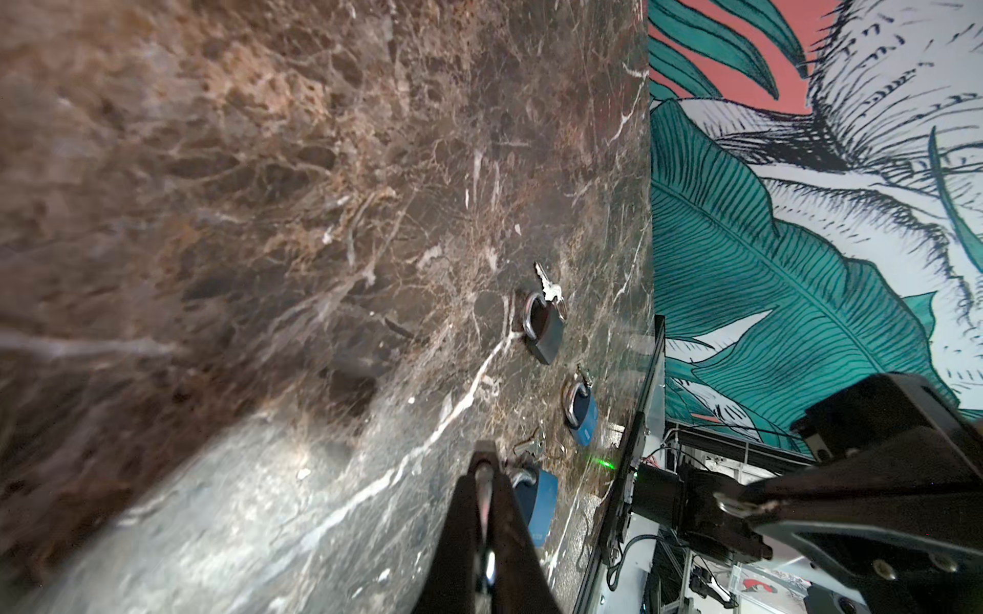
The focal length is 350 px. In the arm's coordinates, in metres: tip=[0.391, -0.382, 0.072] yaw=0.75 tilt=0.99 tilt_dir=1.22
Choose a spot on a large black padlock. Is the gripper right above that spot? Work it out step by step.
Large black padlock: pixel (544, 318)
Spot straight below the gripper: (358, 438)
Offset right in the image ≈ 0.129 m
Offset up in the image ≈ 0.027 m
Image right, in the arm's axes = (cos(yaw), sin(yaw)) = (cos(0.75), sin(0.75)) = (0.732, 0.682)
Image up, in the arm's axes = (-sin(yaw), cos(yaw)) = (-0.682, 0.732)
Move = offset right × image right + offset up × image up = 0.129 × (0.732, 0.682) + 0.027 × (-0.682, 0.732) = (0.076, 0.108) m
Goal = tip + move = (0.391, -0.382) + (0.076, 0.108) = (0.467, -0.274) m
Distance to move = √(0.076² + 0.108²) = 0.132 m
Lined up (within 0.02 m)? 0.132 ≥ 0.02, so no
